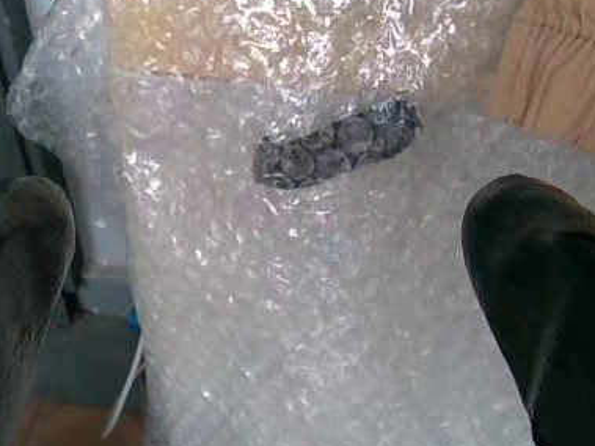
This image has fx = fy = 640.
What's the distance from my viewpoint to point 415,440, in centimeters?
26.2cm from the camera.

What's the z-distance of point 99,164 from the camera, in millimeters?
About 249mm from the camera.

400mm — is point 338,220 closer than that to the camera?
Yes.

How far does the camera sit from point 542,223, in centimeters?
Roughly 8.6cm.

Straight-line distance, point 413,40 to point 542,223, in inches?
My estimate is 4.5in.

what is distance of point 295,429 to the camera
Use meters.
0.271m, roughly.

